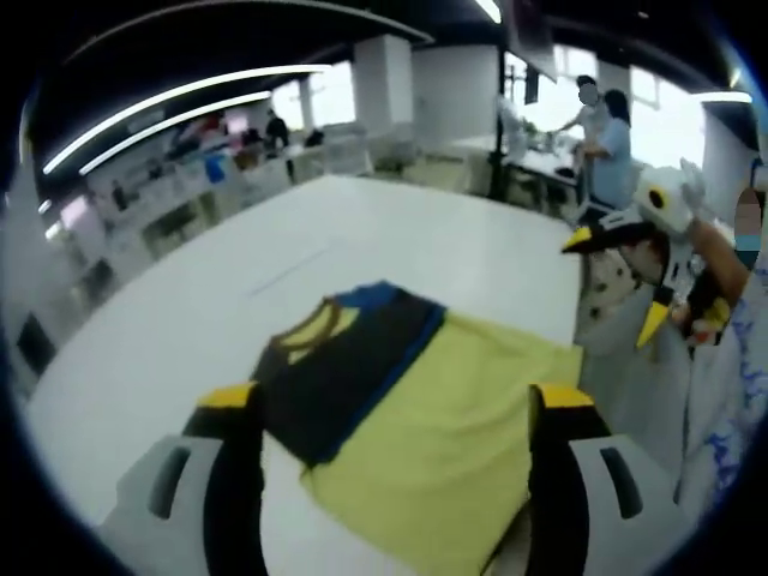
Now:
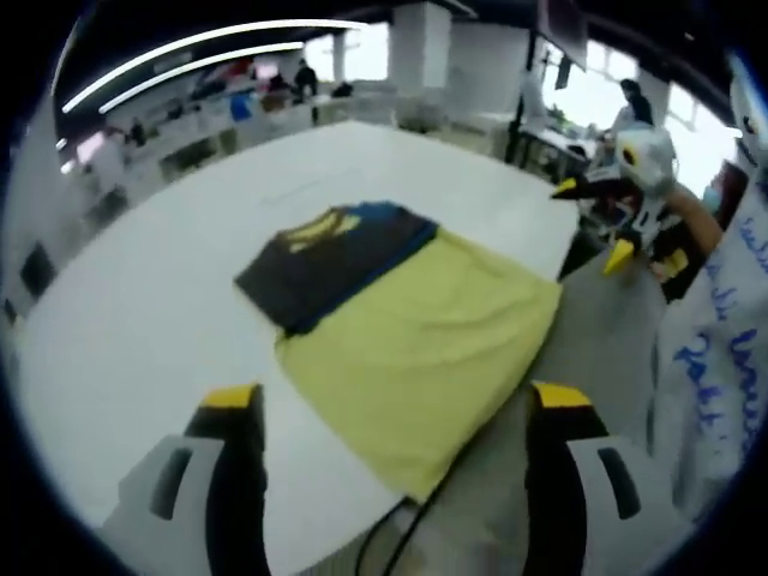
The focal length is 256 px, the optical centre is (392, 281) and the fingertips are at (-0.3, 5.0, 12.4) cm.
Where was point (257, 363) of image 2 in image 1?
[285, 498]
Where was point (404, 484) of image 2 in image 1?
out of view
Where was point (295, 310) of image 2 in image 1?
[312, 436]
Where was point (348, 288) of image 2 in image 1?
[362, 403]
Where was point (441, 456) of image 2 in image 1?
[481, 556]
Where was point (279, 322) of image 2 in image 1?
[298, 453]
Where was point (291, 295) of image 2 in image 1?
[303, 419]
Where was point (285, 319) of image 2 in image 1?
[303, 449]
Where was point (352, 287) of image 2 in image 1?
[366, 401]
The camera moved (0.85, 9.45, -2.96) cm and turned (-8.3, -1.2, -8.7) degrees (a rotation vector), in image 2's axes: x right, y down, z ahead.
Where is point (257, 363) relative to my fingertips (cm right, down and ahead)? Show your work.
Match in image 1: (285, 498)
Lens distortion: too large to triangulate
Depth ~ 26.1 cm
Right of the camera ~ -16.0 cm
Down from the camera ~ 9.7 cm
Offset = (right, down, depth) - fingertips = (-16.0, 9.7, 26.1) - (-0.3, 5.0, 12.4) = (-15.7, 4.7, 13.7) cm
Is that point where the fingertips would close? no
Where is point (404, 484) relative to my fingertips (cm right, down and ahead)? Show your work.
Match in image 1: out of view, so can't triangulate
Depth ~ 17.9 cm
Right of the camera ~ 1.1 cm
Down from the camera ~ 18.5 cm
Offset = (right, down, depth) - fingertips = (1.1, 18.5, 17.9) - (-0.3, 5.0, 12.4) = (1.4, 13.5, 5.5) cm
Is that point where the fingertips would close? no
